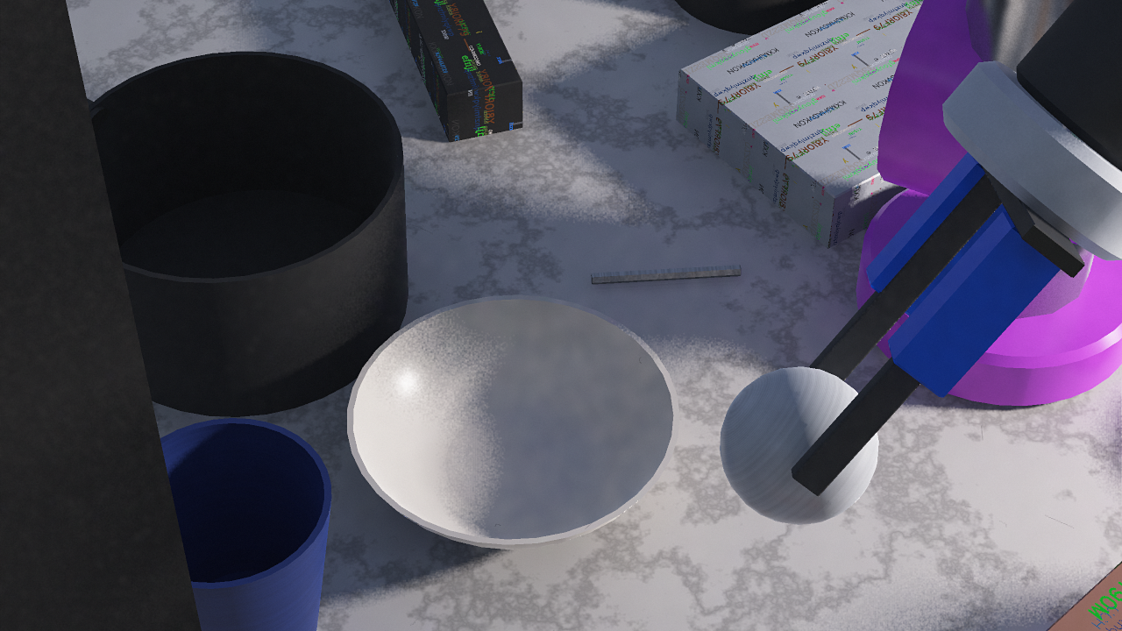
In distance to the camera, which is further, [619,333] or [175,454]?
[619,333]

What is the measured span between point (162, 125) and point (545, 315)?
230 mm

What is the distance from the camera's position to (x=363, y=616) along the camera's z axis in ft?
2.94

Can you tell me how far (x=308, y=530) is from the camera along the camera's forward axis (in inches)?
34.35

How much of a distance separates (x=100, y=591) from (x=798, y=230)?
0.54 meters

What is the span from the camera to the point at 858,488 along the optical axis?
683 millimetres

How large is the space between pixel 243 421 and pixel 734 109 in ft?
1.18

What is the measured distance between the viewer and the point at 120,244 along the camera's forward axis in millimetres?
1058

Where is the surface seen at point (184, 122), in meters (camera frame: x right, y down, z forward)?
(-0.197, -0.101, 1.047)

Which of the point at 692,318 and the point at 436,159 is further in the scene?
the point at 436,159

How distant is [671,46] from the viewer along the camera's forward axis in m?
1.19

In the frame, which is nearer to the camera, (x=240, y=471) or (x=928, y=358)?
(x=928, y=358)

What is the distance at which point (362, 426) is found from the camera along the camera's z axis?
36.75 inches

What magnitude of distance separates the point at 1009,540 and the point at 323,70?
0.41 metres

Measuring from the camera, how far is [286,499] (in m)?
0.88

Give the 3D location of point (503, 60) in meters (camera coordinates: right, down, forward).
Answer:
(-0.032, -0.143, 1.120)

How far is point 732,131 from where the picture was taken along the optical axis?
1093mm
